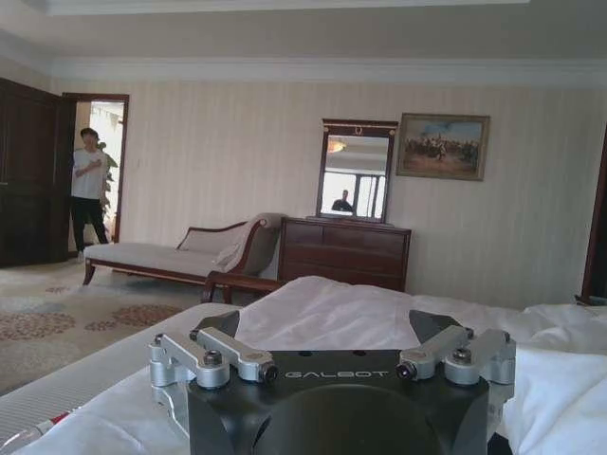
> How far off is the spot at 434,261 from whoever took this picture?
Around 11.6 ft.
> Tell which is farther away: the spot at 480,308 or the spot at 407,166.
The spot at 407,166 lies farther out.
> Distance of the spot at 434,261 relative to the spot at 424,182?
About 2.5 ft, straight-line.
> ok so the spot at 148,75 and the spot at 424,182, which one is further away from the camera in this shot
The spot at 148,75 is more distant.
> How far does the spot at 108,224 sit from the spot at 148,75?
About 6.0 ft apart.
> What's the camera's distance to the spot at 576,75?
Maybe 10.5 ft.
